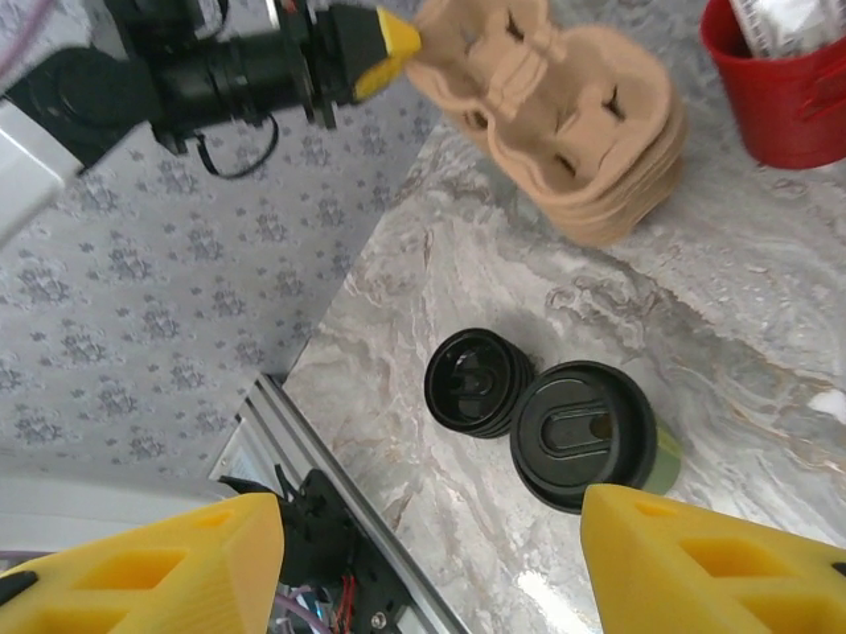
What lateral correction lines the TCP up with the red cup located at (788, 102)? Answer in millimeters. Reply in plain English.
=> Just about 224 mm right.
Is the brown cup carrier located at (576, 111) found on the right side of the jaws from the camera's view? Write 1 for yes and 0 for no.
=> 1
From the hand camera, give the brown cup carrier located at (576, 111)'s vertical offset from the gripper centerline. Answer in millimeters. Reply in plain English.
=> You need 49 mm up.
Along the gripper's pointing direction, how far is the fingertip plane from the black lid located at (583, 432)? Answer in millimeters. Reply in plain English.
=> Approximately 164 mm.
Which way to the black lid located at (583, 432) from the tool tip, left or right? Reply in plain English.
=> The black lid located at (583, 432)? right.
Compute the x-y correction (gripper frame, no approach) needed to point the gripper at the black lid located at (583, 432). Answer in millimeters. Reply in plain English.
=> The gripper should go 89 mm right and 110 mm down.
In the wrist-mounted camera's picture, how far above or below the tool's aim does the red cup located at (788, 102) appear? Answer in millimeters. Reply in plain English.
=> Move 58 mm up.
